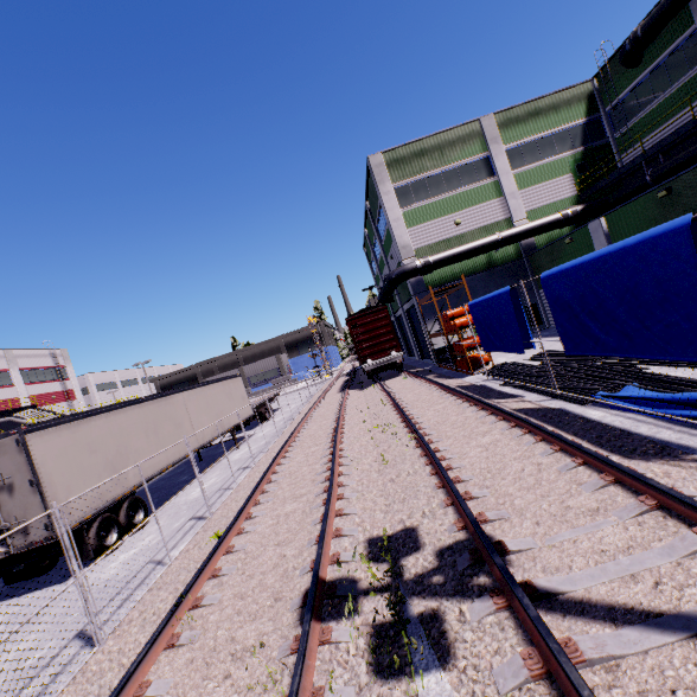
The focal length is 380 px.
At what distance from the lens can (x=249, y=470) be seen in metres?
13.5

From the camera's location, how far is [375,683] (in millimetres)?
3349

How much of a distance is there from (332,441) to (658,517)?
955 cm

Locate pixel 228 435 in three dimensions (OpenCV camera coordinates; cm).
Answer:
(-903, 655, 2860)

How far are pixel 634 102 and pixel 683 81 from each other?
3.47 metres

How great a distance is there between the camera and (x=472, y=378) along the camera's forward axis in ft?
54.5

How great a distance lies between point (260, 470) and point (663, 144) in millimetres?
24241

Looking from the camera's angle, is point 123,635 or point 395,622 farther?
point 123,635

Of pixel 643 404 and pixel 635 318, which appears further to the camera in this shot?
pixel 643 404

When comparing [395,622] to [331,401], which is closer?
[395,622]

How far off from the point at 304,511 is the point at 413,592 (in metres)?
3.60

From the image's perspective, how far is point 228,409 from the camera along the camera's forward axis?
2083 centimetres

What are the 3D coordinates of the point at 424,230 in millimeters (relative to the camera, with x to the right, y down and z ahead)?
(5313, -8161, 26231)

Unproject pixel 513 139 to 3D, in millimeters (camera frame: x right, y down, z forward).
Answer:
(11372, -14362, 26003)

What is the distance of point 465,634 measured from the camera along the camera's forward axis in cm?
355

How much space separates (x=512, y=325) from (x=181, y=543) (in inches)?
400

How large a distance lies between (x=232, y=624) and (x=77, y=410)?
56510 millimetres

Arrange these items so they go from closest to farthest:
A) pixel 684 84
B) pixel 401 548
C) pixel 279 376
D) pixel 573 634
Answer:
pixel 573 634, pixel 401 548, pixel 684 84, pixel 279 376

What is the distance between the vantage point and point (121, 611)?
6372 millimetres

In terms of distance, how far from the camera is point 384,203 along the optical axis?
26.1 m

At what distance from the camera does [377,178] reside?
26.1 meters

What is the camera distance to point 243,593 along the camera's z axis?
537 cm

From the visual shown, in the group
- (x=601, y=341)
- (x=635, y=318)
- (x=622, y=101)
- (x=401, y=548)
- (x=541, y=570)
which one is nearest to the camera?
(x=541, y=570)
